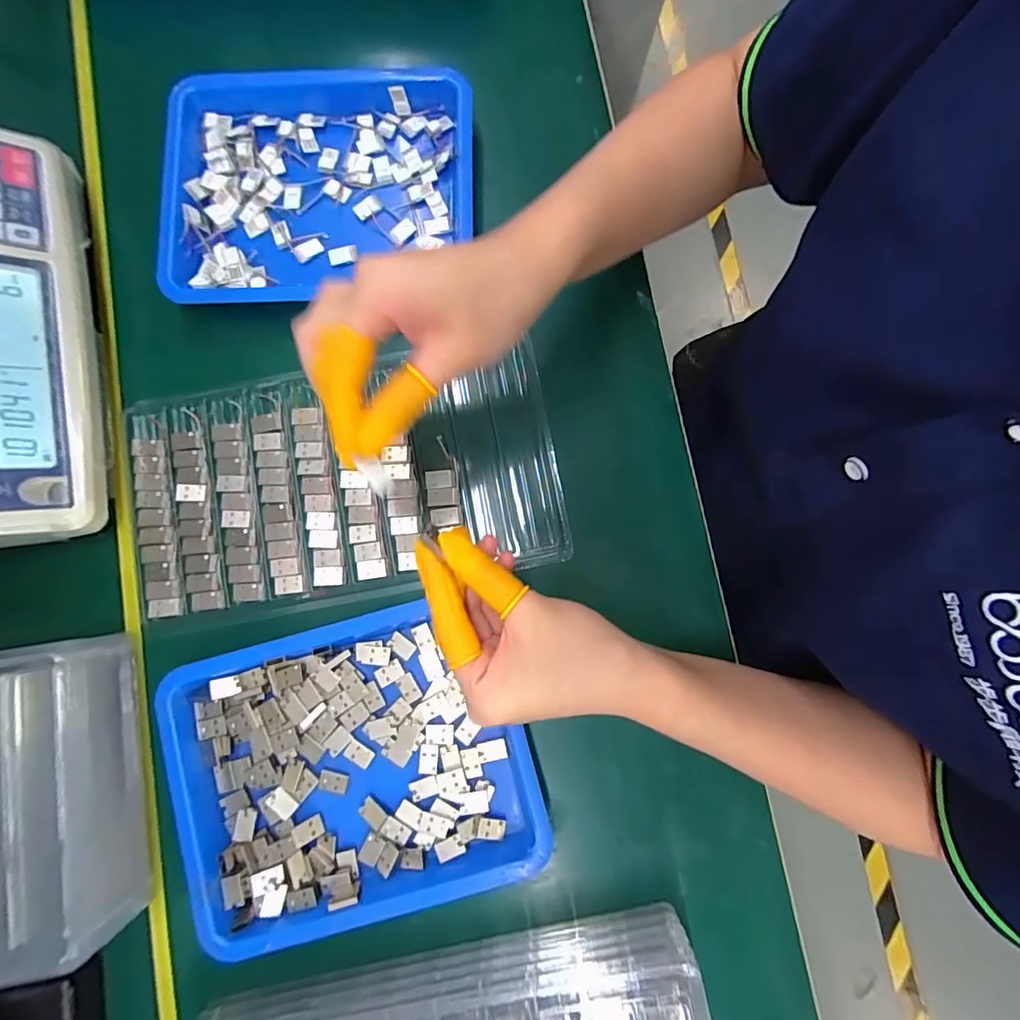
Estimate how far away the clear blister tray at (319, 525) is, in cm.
34.7
